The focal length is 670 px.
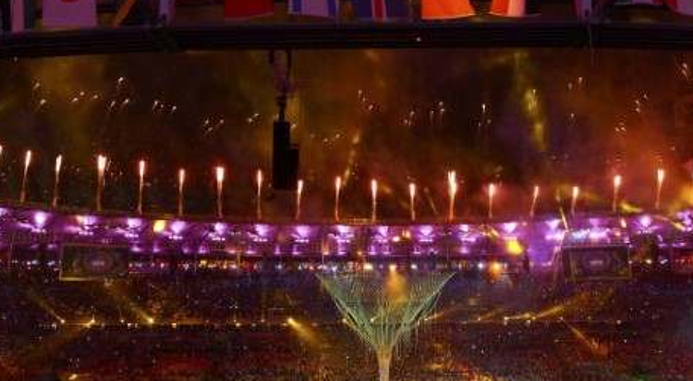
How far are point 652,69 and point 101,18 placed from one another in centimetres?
3021

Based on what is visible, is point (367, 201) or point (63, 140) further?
point (367, 201)

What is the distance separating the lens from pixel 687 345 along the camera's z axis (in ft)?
147

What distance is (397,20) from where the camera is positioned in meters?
8.68

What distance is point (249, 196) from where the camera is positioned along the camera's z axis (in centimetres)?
5302

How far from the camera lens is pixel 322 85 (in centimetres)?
4422

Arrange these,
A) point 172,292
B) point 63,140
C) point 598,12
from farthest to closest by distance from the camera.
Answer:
point 172,292 → point 63,140 → point 598,12

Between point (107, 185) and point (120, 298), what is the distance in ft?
28.1

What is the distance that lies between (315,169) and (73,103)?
17.7 metres

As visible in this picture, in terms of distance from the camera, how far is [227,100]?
44434 millimetres

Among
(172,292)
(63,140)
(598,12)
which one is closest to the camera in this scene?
(598,12)

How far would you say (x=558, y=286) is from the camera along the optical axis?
52236 mm

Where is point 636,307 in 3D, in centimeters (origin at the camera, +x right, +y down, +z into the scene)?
(2137, 866, 4947)

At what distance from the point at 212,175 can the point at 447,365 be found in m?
21.9

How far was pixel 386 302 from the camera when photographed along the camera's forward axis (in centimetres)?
2788

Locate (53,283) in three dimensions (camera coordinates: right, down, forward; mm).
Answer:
(-21808, 6935, 50039)

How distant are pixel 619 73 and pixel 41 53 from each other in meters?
36.0

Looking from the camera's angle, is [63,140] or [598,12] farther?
[63,140]

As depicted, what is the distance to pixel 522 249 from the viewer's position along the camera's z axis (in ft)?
176

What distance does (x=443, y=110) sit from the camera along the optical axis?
4636 cm

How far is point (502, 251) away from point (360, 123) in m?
17.2

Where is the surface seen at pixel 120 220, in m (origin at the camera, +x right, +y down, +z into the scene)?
(-13.56, 1.85, 40.49)

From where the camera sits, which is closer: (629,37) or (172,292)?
(629,37)
